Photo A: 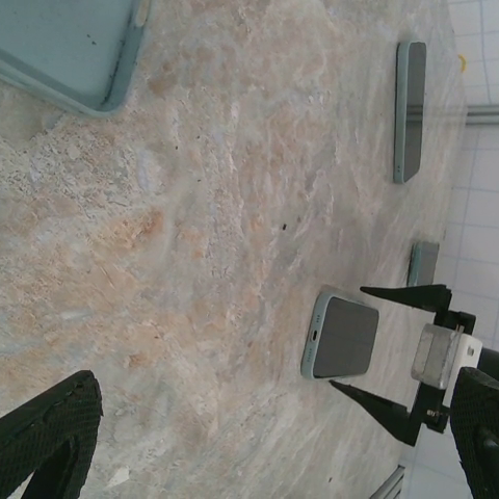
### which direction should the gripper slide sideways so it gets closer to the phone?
right

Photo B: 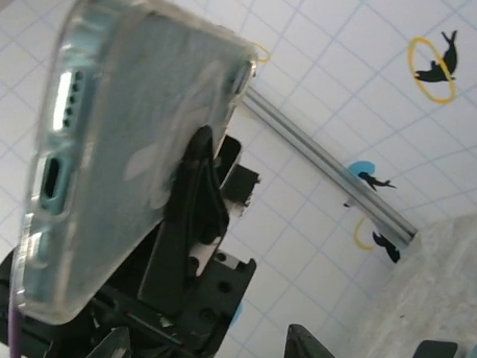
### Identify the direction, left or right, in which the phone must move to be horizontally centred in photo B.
right

